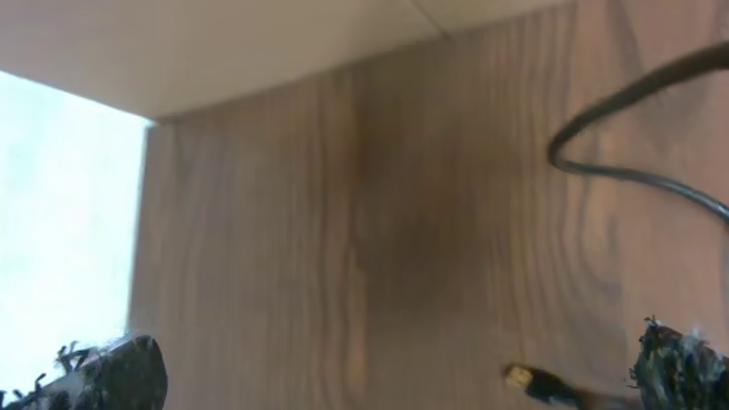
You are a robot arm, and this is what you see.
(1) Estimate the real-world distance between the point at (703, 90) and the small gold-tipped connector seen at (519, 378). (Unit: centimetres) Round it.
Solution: 20
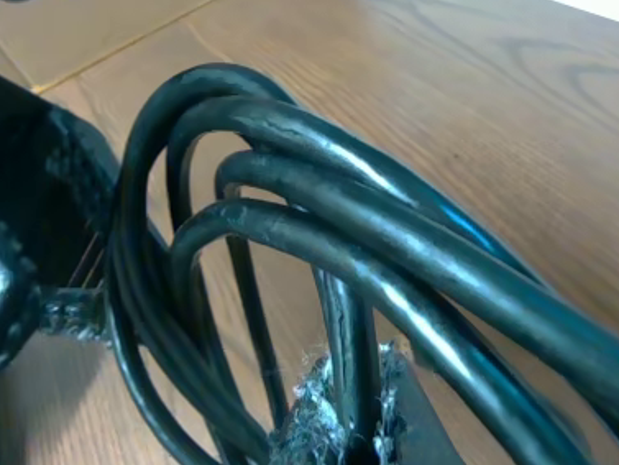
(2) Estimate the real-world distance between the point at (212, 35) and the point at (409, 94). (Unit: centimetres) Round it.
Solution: 40
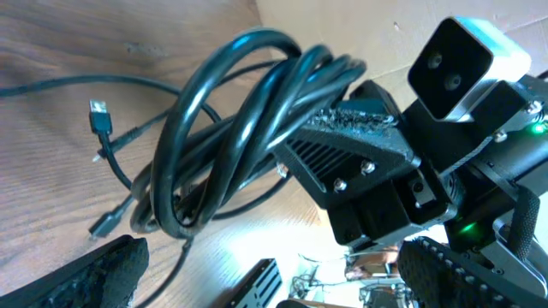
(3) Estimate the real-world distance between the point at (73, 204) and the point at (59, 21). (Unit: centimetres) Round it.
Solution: 22
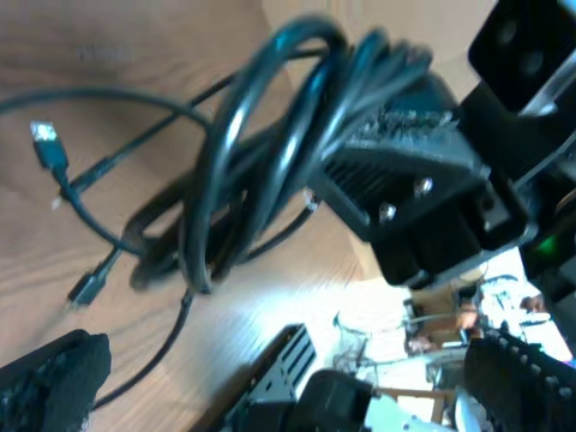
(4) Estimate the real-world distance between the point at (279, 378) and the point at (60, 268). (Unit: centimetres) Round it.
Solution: 31
